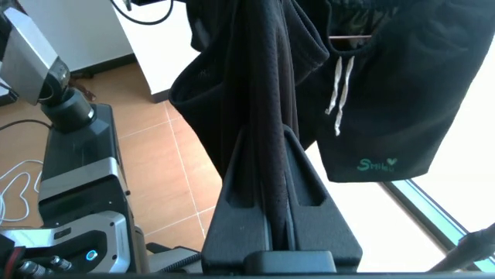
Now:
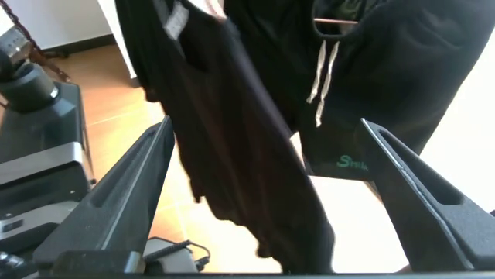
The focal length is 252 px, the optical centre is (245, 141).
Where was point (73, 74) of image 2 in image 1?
[98, 93]
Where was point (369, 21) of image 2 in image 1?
[380, 34]
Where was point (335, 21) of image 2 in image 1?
[347, 37]
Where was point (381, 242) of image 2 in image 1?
[407, 249]
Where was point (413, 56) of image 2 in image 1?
[424, 63]
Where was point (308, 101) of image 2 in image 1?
[327, 112]
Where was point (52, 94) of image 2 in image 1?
[90, 115]
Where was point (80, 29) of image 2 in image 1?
[104, 50]
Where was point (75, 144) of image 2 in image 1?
[111, 159]
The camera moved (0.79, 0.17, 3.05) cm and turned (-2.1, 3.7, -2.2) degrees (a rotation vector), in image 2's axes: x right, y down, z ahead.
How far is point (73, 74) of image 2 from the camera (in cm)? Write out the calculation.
Same point in image 1: (98, 93)
Lens distortion: small
Corrected for the turn = (98, 93) rotated by (2.1, -3.7, 2.2) degrees = (76, 75)
Disparity in x = 76 − 73 = 3 px, too small to triangulate
Depth ≈ 193.0 cm
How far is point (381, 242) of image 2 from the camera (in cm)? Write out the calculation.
Same point in image 1: (407, 249)
Lens distortion: small
Corrected for the turn = (407, 249) rotated by (2.1, -3.7, 2.2) degrees = (379, 240)
Disparity in x = 379 − 381 = -2 px, too small to triangulate
Depth ≈ 108.0 cm
